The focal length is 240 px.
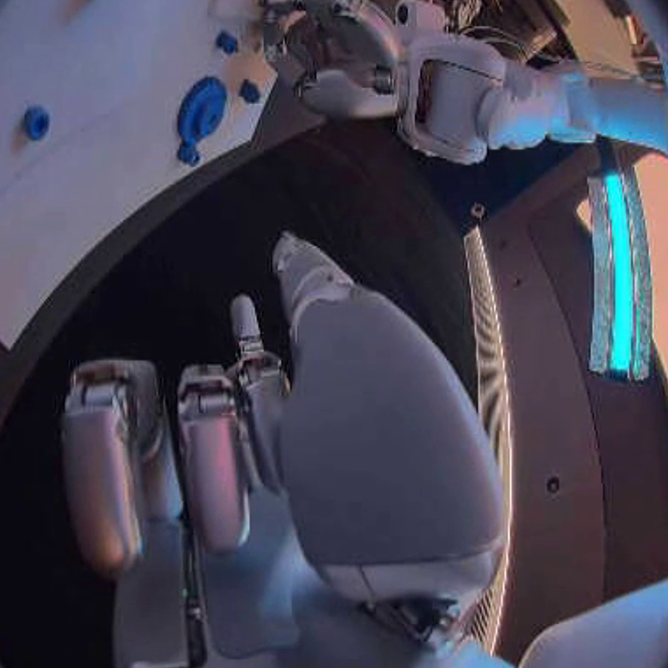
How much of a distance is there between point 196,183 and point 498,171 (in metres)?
3.148

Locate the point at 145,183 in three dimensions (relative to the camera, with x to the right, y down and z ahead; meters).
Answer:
(-0.191, -0.128, 0.176)

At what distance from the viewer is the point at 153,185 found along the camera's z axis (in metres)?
0.191

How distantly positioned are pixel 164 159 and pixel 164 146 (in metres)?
0.015

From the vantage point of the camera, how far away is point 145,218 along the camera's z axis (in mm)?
217

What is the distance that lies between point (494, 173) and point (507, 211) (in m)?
0.386

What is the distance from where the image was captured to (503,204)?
233.9 centimetres

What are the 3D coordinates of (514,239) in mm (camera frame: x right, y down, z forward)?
(1878, -784, 2006)

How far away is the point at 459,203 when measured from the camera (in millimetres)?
2519

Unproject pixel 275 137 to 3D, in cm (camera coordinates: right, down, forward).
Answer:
(-12.0, -34.1, 43.6)

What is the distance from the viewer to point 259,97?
22.4 cm

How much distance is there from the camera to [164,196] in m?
0.233

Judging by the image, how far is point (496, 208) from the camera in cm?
239.5

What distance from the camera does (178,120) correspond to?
0.161 metres

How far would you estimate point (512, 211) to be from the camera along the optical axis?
2.172 m
